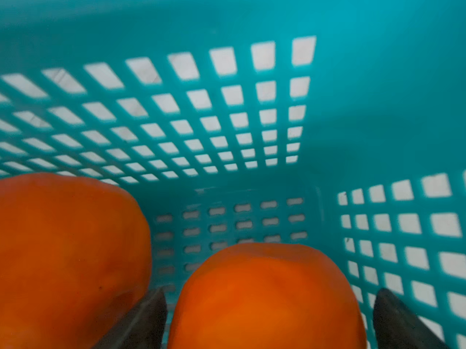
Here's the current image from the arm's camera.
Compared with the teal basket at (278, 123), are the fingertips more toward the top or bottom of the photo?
bottom
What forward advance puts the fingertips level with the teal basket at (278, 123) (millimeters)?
29 mm
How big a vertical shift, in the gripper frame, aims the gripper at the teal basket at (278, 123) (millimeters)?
up by 57 mm
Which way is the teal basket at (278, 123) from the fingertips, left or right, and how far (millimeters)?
right by 6 mm
